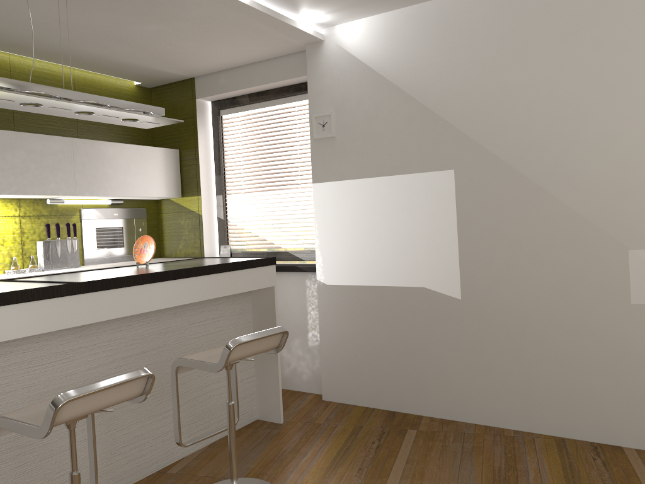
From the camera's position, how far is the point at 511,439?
3.35 metres

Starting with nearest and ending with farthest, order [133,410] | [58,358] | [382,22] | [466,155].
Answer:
1. [58,358]
2. [133,410]
3. [466,155]
4. [382,22]

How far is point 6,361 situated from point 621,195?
3.21 m

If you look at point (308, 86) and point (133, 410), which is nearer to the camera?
point (133, 410)

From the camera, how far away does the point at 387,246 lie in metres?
3.89

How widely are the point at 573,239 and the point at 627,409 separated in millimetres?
999

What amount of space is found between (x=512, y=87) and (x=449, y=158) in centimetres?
56

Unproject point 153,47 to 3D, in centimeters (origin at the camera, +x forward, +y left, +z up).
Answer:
(403, 122, 140)

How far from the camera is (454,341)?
3.67 m

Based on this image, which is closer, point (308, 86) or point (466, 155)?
point (466, 155)

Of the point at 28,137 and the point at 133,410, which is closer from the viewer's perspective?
the point at 133,410

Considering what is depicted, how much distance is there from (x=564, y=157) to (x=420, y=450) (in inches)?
74.7

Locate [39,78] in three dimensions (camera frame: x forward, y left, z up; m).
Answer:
(4.29, 2.17, 1.25)

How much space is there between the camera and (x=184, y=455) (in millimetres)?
3317

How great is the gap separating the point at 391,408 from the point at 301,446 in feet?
2.71

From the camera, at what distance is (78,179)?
4177 millimetres

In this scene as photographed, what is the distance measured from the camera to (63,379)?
8.77 feet

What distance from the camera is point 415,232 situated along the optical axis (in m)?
3.77

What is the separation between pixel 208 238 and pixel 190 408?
6.44 feet

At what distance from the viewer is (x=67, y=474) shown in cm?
268

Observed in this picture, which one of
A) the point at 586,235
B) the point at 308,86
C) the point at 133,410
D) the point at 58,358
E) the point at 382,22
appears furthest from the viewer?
the point at 308,86

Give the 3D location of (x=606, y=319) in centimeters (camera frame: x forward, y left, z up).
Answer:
(318, -162, -44)

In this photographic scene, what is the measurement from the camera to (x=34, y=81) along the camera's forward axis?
4249 millimetres
